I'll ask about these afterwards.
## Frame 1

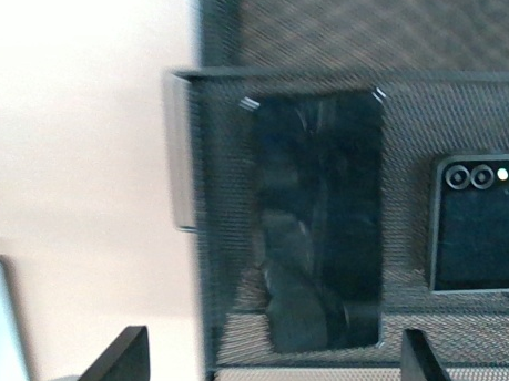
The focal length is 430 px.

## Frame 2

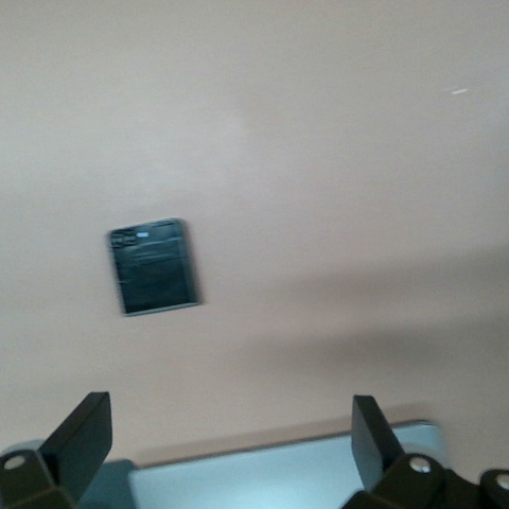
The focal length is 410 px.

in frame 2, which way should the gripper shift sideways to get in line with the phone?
Left.
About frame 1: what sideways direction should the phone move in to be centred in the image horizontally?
Left.
